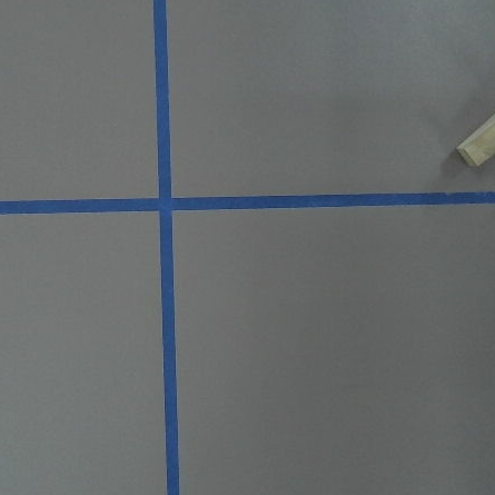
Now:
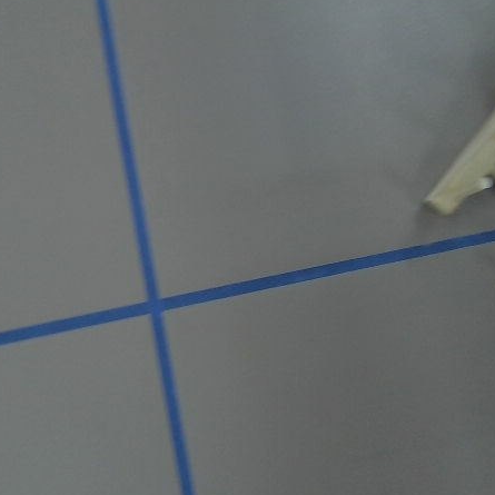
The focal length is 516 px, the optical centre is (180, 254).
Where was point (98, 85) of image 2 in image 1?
out of view
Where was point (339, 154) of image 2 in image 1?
[381, 83]
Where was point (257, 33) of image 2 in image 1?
out of view
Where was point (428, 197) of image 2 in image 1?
[460, 144]
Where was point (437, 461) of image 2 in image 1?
[409, 402]
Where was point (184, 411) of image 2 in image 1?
[175, 311]
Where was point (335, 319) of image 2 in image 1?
[341, 250]
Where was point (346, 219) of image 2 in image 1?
[373, 152]
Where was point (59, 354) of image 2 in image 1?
[61, 234]
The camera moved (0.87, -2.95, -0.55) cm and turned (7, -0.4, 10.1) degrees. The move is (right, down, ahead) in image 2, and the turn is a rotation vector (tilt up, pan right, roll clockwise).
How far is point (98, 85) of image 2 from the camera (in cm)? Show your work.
Same point in image 1: out of view, so can't triangulate
Estimated depth ≈ 43.3 cm
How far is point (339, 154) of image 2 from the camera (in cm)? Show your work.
Same point in image 1: (381, 83)
Lens distortion: small
Without the rotation = (381, 83) rotated by (-7, 0.4, -10.1) degrees = (351, 119)
Parallax in y = 119 − 154 = -35 px
Pixels from centre = 119 − 254 = -135 px
Depth = (focal length × move down − pixels from centre × move ahead) / parallax = (516 × (-2.95) − (-135) × (-0.55)) / (-35) = (-1522.2 − 74.25) / (-35) = -1596.45 / (-35) = 45.6 cm
